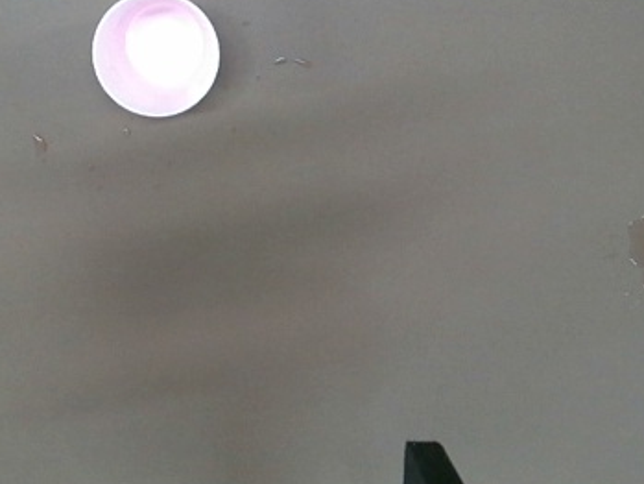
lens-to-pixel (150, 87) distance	19.0 inches
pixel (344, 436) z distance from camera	25.1 inches
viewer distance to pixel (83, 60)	19.2 inches
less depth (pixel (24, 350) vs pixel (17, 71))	pixel (17, 71)
